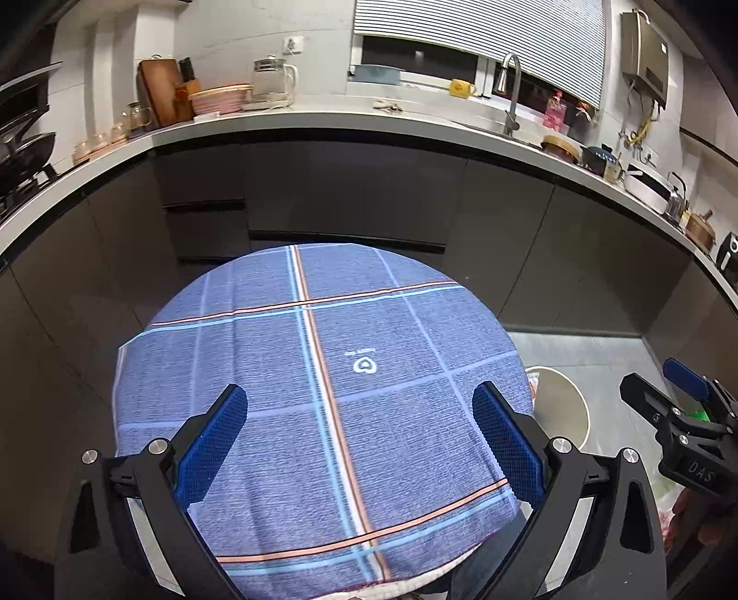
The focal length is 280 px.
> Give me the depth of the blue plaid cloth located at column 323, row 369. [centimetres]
33.0 cm.
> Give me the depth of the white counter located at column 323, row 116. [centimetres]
62.5 cm.
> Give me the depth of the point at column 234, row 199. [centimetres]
79.6 cm.
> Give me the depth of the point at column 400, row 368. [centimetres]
34.0 cm.
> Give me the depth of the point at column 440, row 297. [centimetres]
44.2 cm.
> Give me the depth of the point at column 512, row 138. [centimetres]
99.1 cm.
